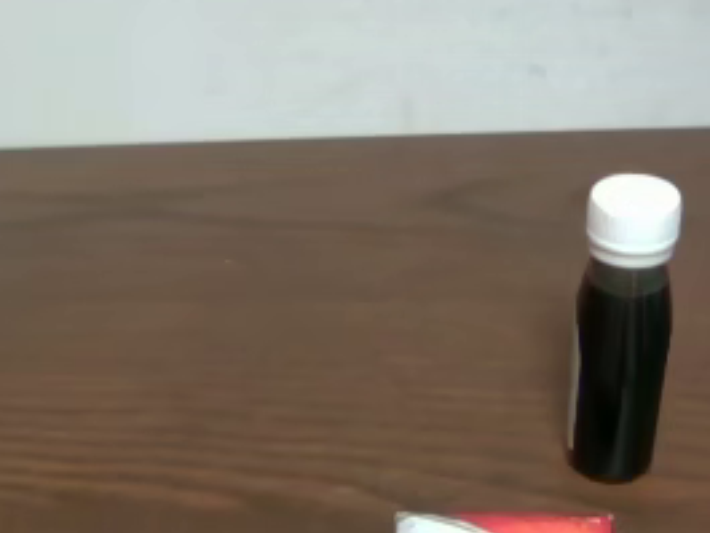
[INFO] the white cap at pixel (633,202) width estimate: 2.9cm
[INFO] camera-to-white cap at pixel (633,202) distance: 28.0cm
